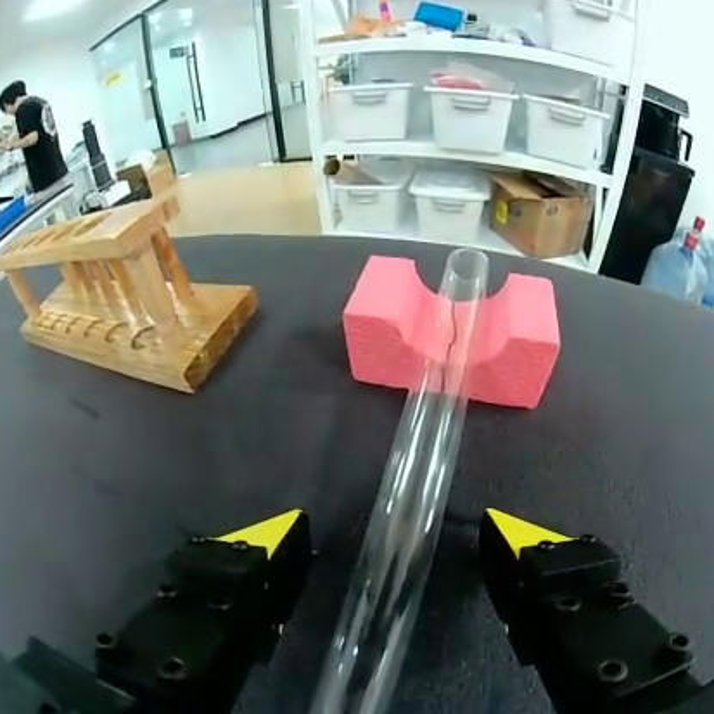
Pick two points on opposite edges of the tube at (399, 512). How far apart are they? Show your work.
Physical span ≈ 2.1 cm
Opposite edges: (374, 505), (439, 524)
Apparent span = √((439 − 374)² + (524 − 505)²) = 68 px
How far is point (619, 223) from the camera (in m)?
1.244
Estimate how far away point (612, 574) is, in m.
0.066
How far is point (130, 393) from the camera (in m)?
0.154
